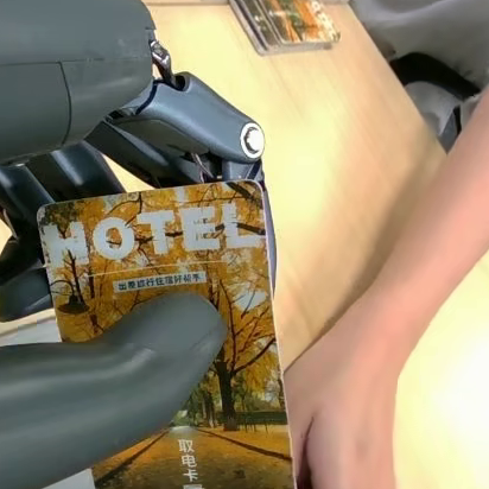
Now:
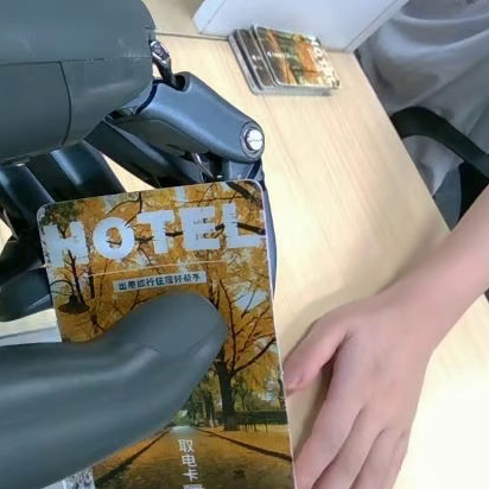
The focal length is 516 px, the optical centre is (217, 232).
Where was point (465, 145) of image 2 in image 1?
[464, 87]
